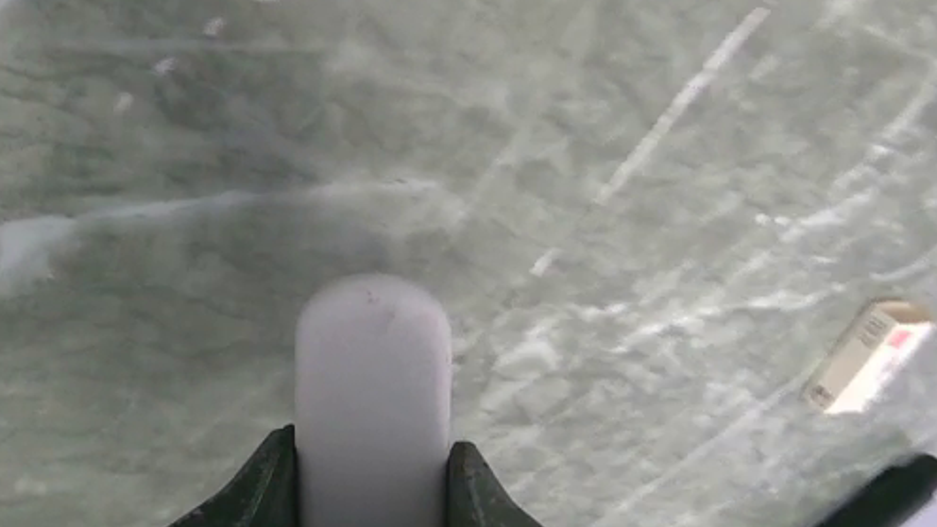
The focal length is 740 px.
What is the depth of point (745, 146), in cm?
20.3
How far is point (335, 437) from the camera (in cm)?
12.9
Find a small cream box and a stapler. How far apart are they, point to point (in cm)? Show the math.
Small cream box: pixel (869, 357), depth ~ 31.1 cm
Stapler: pixel (371, 376), depth ~ 12.8 cm
Offset in the image plane ~ 20.1 cm
Depth offset = 31.1 - 12.8 = 18.3 cm
Total distance = sqrt(offset in the image plane**2 + depth offset**2) = sqrt(20.1**2 + 18.3**2) = 27.2 cm
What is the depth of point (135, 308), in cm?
14.6
